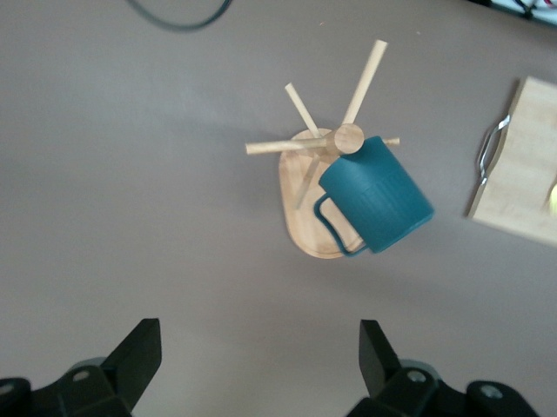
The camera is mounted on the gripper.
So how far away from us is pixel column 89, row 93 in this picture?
53.9 cm

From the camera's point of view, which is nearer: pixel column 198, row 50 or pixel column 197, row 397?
pixel column 198, row 50

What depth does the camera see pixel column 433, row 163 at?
56.3 cm

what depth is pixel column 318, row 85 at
54.3 cm

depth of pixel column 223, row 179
56.3 cm

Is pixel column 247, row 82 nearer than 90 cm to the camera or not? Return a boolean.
true

